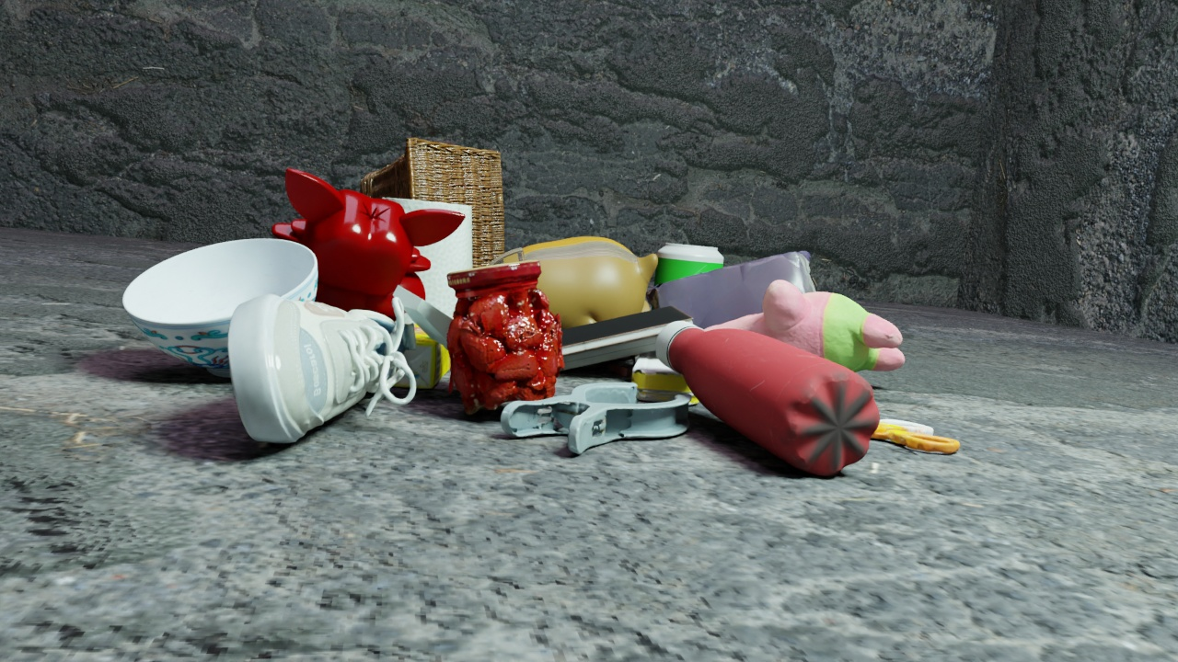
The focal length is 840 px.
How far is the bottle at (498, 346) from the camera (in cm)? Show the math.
Edge pixels: (495, 264), (495, 409)
Actual size across the line of sight ≈ 10.9 cm
Size in pixels = 409 - 264 = 145 px
Distance = focal length × actual size / size in pixels = 840 × 10.9 / 145 = 63.1 cm
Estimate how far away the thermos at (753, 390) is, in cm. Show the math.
Edge pixels: (656, 344), (871, 439)
Actual size across the line of sight ≈ 17.8 cm
Size in pixels = √((871 - 656)² + (439 - 344)²) = 235 px
Distance = focal length × actual size / size in pixels = 840 × 17.8 / 235 = 63.6 cm
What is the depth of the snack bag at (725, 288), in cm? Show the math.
Edge pixels: (654, 303), (809, 261)
Actual size across the line of sight ≈ 19.5 cm
Size in pixels = √((809 - 654)² + (303 - 261)²) = 161 px
Distance = focal length × actual size / size in pixels = 840 × 19.5 / 161 = 101.7 cm
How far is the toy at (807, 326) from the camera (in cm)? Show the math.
Edge pixels: (732, 319), (900, 367)
Actual size across the line of sight ≈ 19.5 cm
Size in pixels = √((900 - 732)² + (367 - 319)²) = 175 px
Distance = focal length × actual size / size in pixels = 840 × 19.5 / 175 = 93.6 cm
